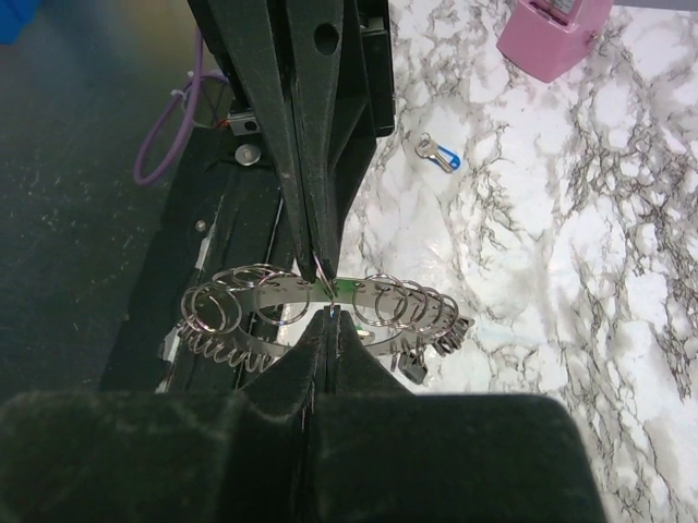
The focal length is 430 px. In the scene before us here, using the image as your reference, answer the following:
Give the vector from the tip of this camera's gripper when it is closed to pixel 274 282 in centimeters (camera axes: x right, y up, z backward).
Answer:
(-2.5, 1.2, -2.4)

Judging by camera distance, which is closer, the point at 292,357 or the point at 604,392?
the point at 292,357

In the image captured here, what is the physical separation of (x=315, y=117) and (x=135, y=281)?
36.4 cm

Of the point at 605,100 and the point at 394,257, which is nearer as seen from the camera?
the point at 394,257

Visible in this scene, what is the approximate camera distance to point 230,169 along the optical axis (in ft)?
1.616

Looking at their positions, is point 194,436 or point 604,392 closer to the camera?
point 194,436

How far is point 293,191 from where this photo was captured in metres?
0.150

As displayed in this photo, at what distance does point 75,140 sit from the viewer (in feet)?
1.691

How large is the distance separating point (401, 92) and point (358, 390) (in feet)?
1.719

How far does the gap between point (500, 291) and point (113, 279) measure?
39.4 centimetres

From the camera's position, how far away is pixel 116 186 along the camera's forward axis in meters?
0.486

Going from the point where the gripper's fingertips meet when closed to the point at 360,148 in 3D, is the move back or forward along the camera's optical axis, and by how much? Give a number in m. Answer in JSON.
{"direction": "forward", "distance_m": 0.039}

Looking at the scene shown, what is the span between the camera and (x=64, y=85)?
1.818ft

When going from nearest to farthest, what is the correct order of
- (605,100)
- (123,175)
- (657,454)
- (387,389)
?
(387,389) → (657,454) → (123,175) → (605,100)

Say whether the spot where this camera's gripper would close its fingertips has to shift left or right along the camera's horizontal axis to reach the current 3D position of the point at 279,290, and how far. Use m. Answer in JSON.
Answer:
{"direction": "left", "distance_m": 0.023}

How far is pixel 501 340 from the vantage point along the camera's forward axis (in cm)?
40.8

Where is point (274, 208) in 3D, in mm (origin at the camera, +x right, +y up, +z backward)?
(-86, 61, -475)

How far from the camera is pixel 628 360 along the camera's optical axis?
0.398m

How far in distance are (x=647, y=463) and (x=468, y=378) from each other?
0.162m

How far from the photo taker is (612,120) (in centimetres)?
51.8

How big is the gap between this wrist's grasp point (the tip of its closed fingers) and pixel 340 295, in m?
0.018

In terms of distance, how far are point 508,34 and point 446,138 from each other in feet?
0.580

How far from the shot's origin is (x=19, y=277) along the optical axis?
17.34 inches

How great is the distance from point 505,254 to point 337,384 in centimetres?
39.7

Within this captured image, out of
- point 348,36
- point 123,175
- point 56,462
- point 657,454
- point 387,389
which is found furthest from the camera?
point 123,175

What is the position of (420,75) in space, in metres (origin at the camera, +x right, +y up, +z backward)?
(0.089, 0.244, -0.553)

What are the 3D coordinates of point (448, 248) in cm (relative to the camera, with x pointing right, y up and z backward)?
(10.1, 1.6, -44.9)
